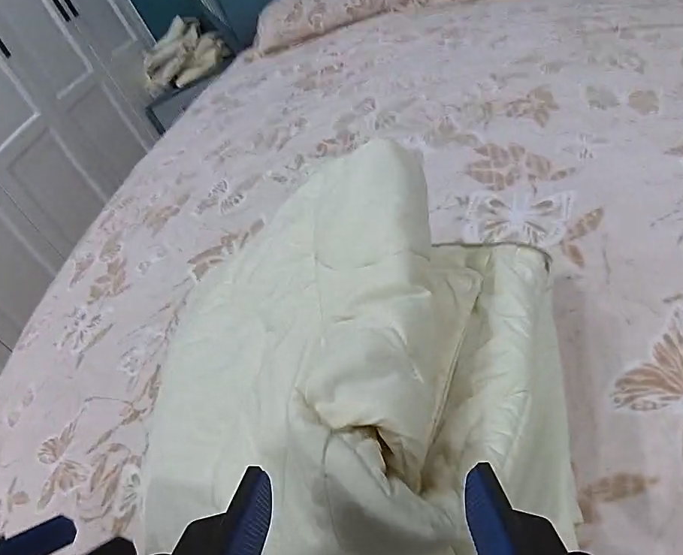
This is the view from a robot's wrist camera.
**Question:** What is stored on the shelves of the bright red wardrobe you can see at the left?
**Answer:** The wardrobe is white, and its doors are closed.

**Question:** What is the depth value of pixel x=225, y=197?
**Answer:** 0.717 metres

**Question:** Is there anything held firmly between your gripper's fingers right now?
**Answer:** No, the fingers are open with the cream fabric in front of them, and nothing looks firmly gripped.

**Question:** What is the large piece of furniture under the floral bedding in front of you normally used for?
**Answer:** It is a bed, normally used for sleeping or resting.

